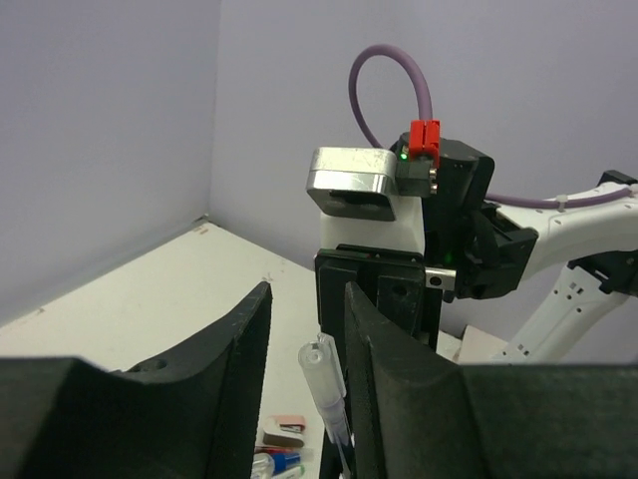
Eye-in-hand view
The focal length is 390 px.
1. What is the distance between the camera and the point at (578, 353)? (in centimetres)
Estimated at 79.0 centimetres.
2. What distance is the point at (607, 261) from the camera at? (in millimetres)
Depth: 436 millimetres.
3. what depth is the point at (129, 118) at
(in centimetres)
The point at (129, 118) sits about 74.7 centimetres away.
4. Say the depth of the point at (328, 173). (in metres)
The point at (328, 173) sits about 0.185 metres away.
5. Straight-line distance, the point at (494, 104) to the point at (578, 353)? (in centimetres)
I get 53.2 centimetres.
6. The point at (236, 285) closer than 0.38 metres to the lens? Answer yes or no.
no
